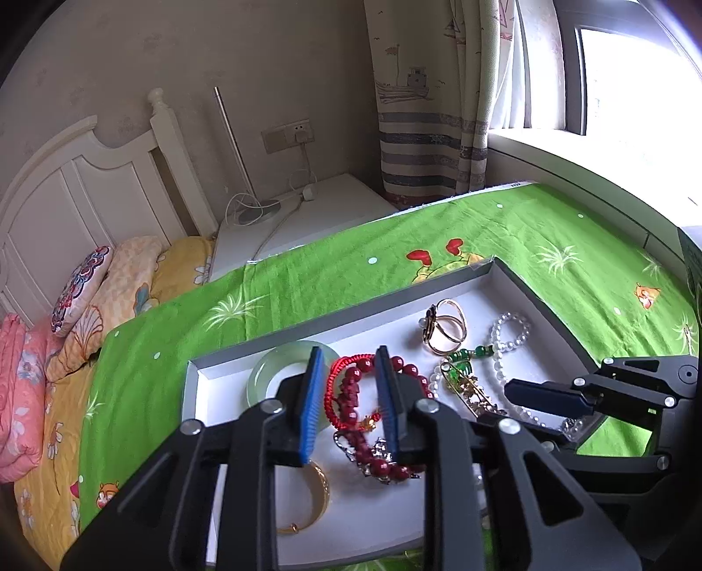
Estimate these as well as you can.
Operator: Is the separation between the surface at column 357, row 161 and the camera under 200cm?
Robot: Yes
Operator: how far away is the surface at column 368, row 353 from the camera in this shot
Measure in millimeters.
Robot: I'd say 191mm.
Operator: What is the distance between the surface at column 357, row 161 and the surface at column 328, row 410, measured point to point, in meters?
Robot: Estimated: 0.966m.
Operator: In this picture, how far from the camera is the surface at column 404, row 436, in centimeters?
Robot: I'd say 7.0cm.
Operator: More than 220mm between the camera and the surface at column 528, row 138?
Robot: Yes
